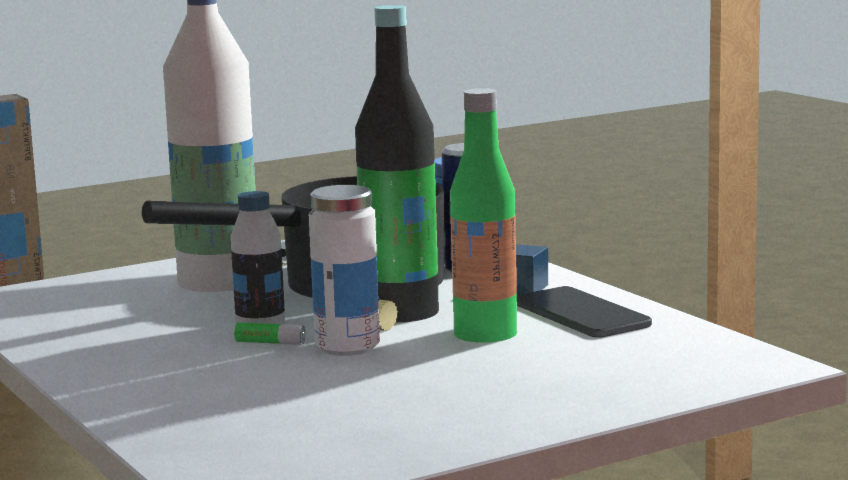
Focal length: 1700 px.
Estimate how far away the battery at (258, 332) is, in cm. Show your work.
Physical size ≈ 6.9 cm
Opposite edges: (234, 331), (305, 335)
Size in pixels = √((305 - 234)² + (335 - 331)²) = 71 px
Depth = focal length × physical size / size in pixels = 1700 × 6.9 / 71 = 165.2 cm
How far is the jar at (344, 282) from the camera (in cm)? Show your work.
Physical size ≈ 15.5 cm
Opposite edges: (340, 185), (347, 355)
Size in pixels = √((347 - 340)² + (355 - 185)²) = 170 px
Depth = focal length × physical size / size in pixels = 1700 × 15.5 / 170 = 155.0 cm
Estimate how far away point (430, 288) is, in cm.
166.1
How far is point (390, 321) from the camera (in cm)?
163.1
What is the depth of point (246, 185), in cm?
177.4
